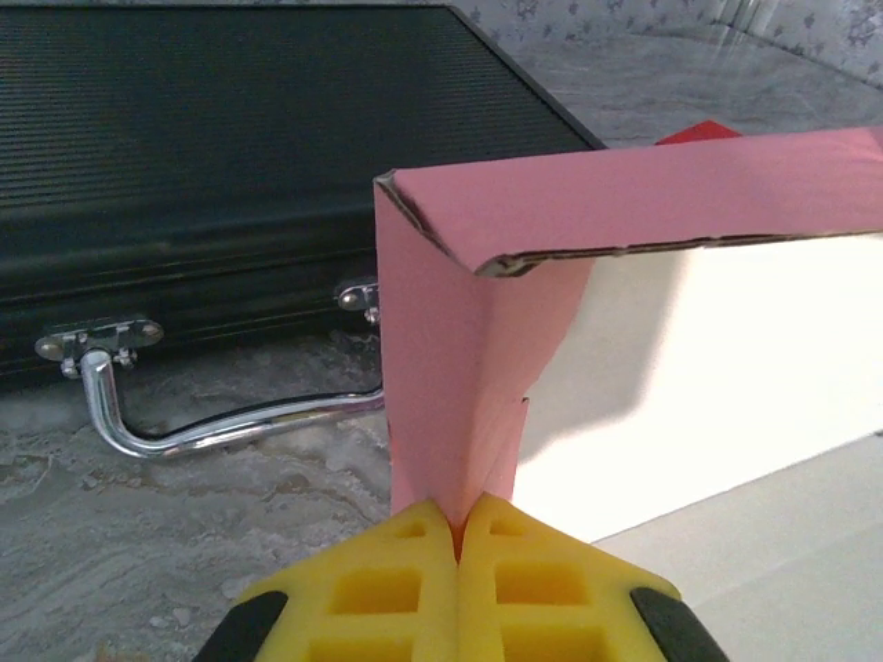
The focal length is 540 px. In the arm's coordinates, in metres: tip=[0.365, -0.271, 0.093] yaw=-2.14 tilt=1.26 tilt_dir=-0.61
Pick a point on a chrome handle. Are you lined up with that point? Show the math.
Chrome handle: pixel (250, 424)
Going straight down, the gripper lands at: (455, 535)
Error right in the image ≈ -0.061 m
Error up in the image ≈ 0.064 m
Image right, in the arm's axes = (cos(yaw), sin(yaw)) = (cos(-2.14), sin(-2.14)) = (-0.539, -0.842)
Image up, in the arm's axes = (-sin(yaw), cos(yaw)) = (0.842, -0.539)
Move = error right × image right + error up × image up = -0.061 × (-0.539, -0.842) + 0.064 × (0.842, -0.539) = (0.087, 0.017) m
New position = tip + move = (0.365, -0.271) + (0.087, 0.017) = (0.452, -0.254) m
Distance to move = √(0.087² + 0.017²) = 0.089 m
Lined up (within 0.02 m)? 0.089 ≥ 0.02, so no
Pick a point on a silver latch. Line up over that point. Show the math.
Silver latch: pixel (120, 338)
Going straight down, the gripper lands at: (455, 535)
Error right in the image ≈ -0.101 m
Error up in the image ≈ 0.077 m
Image right, in the arm's axes = (cos(yaw), sin(yaw)) = (cos(-2.14), sin(-2.14)) = (-0.539, -0.842)
Image up, in the arm's axes = (-sin(yaw), cos(yaw)) = (0.842, -0.539)
Move = error right × image right + error up × image up = -0.101 × (-0.539, -0.842) + 0.077 × (0.842, -0.539) = (0.119, 0.044) m
New position = tip + move = (0.365, -0.271) + (0.119, 0.044) = (0.484, -0.227) m
Distance to move = √(0.119² + 0.044²) = 0.127 m
Lined up before moving (within 0.02 m)? 0.127 ≥ 0.02, so no
